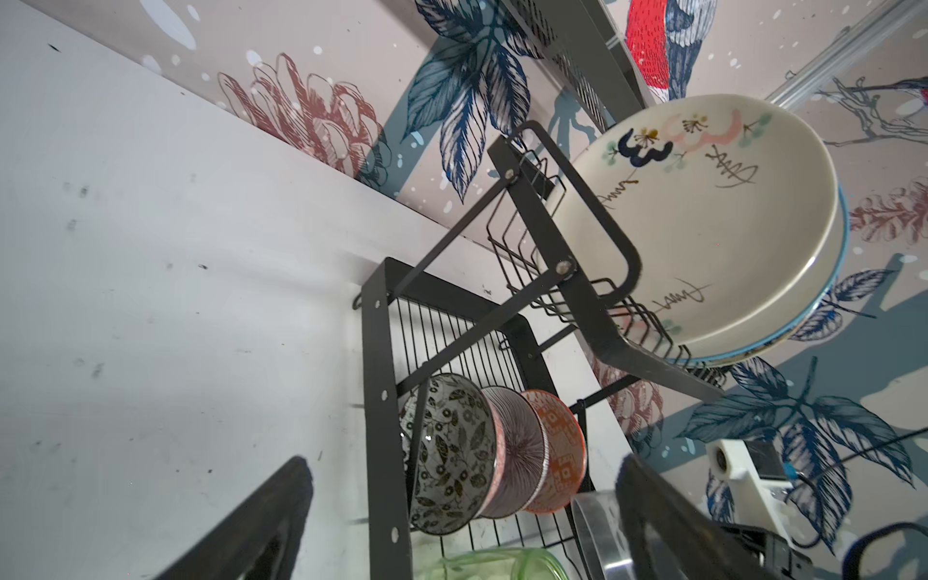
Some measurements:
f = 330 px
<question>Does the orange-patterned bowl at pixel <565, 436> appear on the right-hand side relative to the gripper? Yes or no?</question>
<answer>Yes</answer>
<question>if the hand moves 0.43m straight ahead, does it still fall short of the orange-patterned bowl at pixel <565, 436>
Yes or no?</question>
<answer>No</answer>
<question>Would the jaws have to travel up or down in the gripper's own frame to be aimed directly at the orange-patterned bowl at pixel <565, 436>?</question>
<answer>Down</answer>
